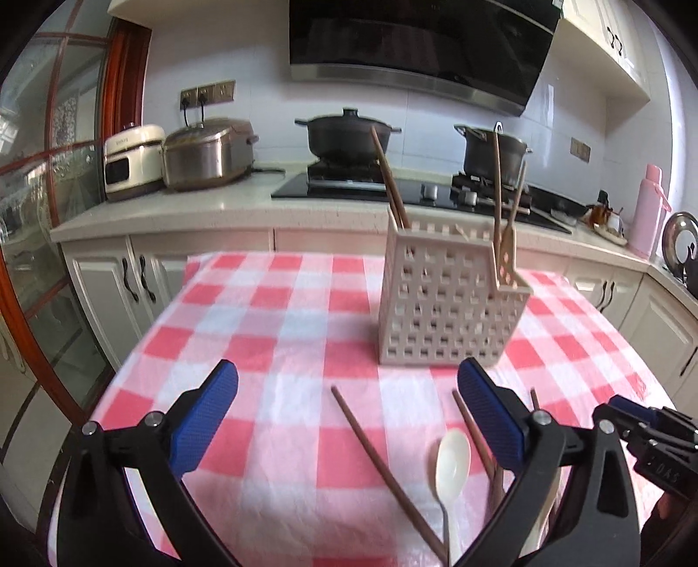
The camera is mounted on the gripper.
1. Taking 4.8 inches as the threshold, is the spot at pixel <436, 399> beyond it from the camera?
yes
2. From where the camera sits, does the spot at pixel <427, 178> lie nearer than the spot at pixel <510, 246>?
no
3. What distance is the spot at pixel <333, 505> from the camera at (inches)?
5.8 inches
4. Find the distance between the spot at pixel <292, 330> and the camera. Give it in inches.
12.6 inches
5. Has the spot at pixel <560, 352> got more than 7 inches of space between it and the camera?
yes
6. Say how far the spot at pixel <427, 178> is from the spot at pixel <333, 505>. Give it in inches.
40.8 inches
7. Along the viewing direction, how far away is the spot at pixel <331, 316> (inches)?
13.8 inches
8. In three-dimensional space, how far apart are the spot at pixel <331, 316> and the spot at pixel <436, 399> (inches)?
6.7 inches
